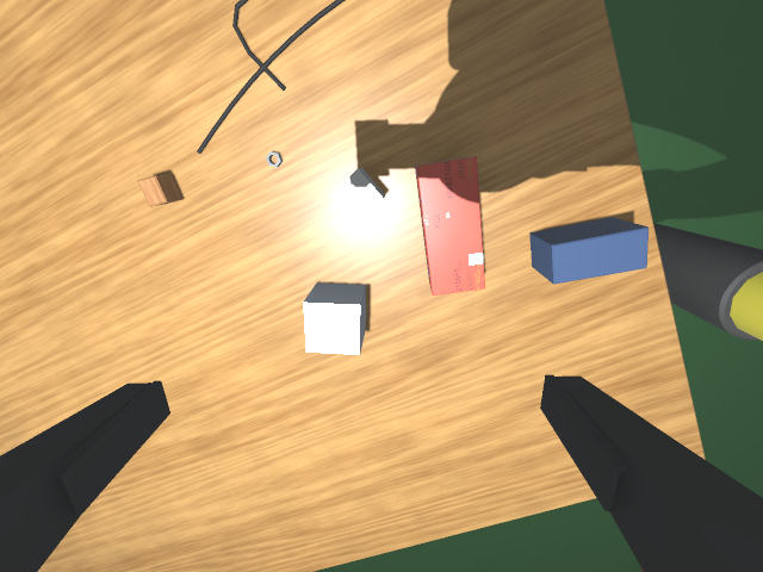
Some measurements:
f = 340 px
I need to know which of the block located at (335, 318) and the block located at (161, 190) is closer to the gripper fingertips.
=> The block located at (335, 318)
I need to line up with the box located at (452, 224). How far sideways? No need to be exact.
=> 7 centimetres to the right
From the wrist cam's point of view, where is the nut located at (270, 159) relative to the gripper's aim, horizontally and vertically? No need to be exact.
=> 11 centimetres to the left / 6 centimetres up
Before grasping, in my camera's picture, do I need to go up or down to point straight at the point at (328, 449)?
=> Down
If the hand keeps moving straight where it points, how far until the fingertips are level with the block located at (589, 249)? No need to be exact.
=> 22 centimetres
